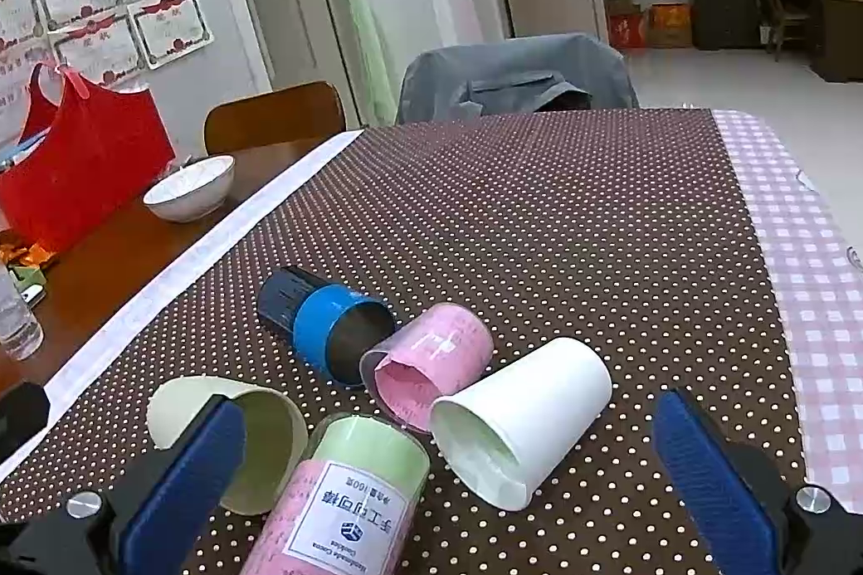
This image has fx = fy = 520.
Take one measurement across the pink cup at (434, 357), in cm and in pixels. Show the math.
Actual size ≈ 8.7 cm
Opposite edges: (385, 408), (475, 316)
Apparent size = √((475 − 385)² + (408 − 316)²) = 129 px
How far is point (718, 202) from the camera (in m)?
0.469
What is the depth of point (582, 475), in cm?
26.4
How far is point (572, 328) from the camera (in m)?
0.369
